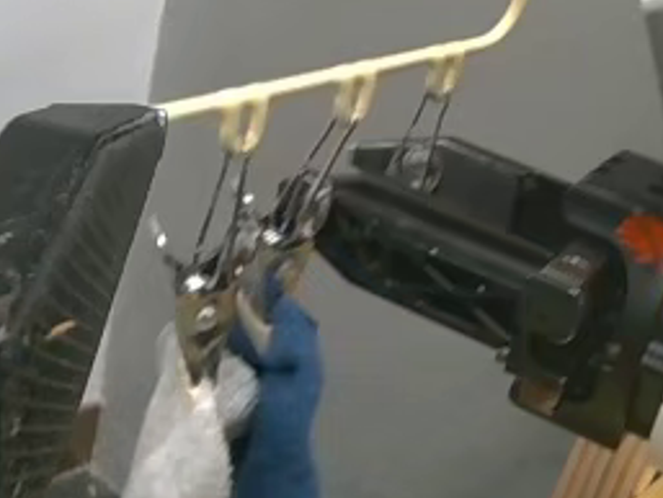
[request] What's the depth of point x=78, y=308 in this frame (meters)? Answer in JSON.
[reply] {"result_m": 0.081}
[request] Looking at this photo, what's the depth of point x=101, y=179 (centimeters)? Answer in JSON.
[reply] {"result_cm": 8.4}
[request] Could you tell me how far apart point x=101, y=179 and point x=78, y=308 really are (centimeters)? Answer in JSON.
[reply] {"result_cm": 1.1}
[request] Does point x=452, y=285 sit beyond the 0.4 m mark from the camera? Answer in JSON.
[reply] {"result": false}
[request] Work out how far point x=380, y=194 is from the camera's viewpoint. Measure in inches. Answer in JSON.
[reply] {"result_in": 9.7}
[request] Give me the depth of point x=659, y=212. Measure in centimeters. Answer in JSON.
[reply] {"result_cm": 23.0}
